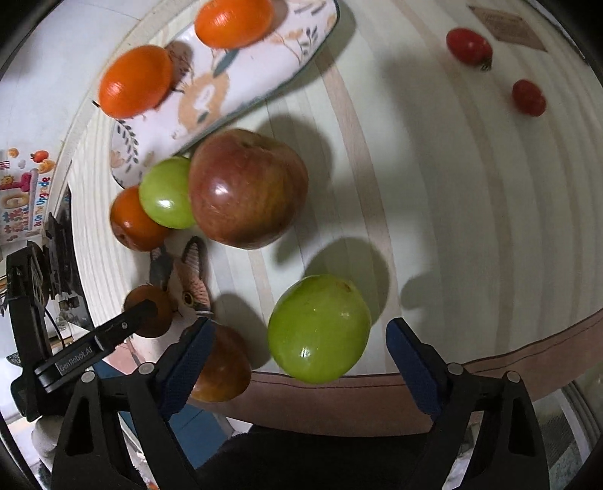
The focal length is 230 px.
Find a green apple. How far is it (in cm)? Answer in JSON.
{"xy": [319, 328], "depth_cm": 10.2}
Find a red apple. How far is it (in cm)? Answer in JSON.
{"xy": [247, 188], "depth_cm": 9.4}
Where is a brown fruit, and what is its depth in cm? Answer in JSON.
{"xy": [222, 365], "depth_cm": 13.7}
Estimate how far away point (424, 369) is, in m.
0.069
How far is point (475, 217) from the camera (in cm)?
10.4
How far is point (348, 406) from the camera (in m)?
0.155
